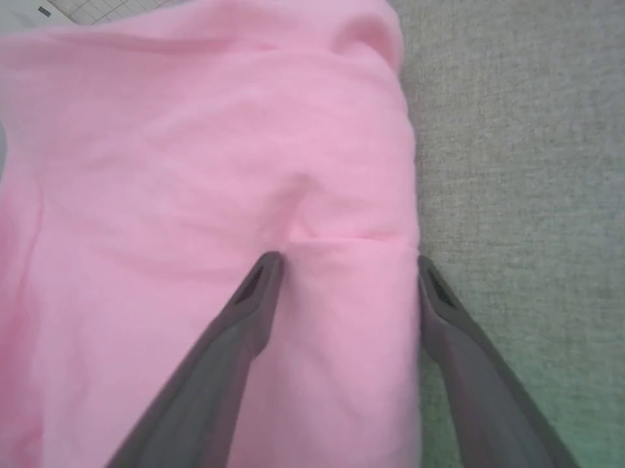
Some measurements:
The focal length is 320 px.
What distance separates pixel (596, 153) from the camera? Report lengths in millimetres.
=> ~85 mm.
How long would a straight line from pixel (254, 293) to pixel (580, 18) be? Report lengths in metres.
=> ~0.138 m.
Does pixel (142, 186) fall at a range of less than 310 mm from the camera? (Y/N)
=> Y.
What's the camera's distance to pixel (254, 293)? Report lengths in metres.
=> ~0.088 m.
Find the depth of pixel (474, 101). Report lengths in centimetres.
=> ~11.0 cm.
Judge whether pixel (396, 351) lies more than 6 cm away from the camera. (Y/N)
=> Y.
